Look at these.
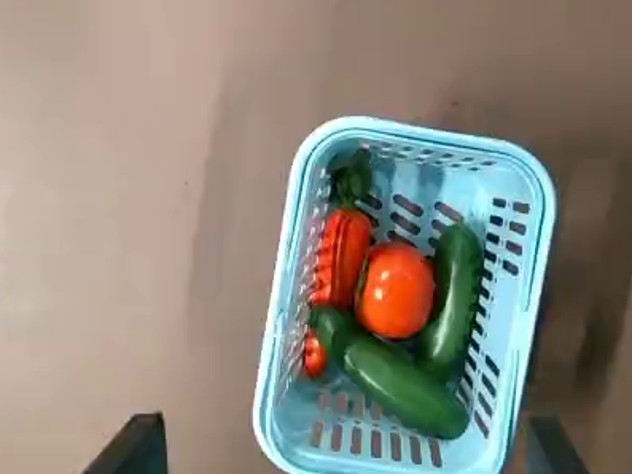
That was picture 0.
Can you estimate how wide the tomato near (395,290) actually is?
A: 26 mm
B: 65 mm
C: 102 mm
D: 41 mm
B
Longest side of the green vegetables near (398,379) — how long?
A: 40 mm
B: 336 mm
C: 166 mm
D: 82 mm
C
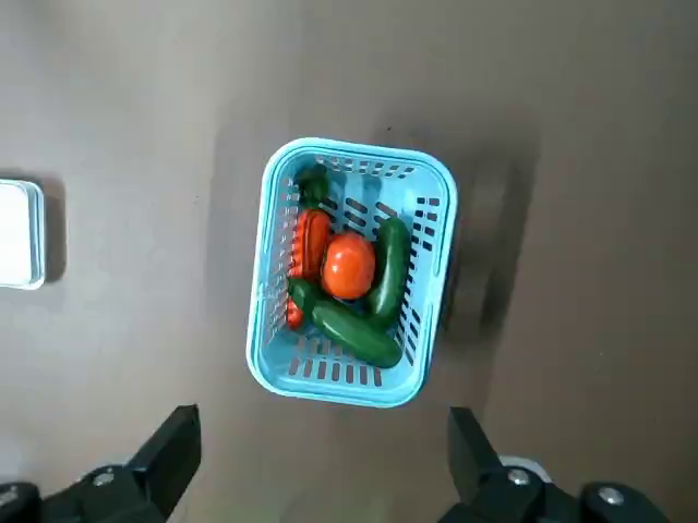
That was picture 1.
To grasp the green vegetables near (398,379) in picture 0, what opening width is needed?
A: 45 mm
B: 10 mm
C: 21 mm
A
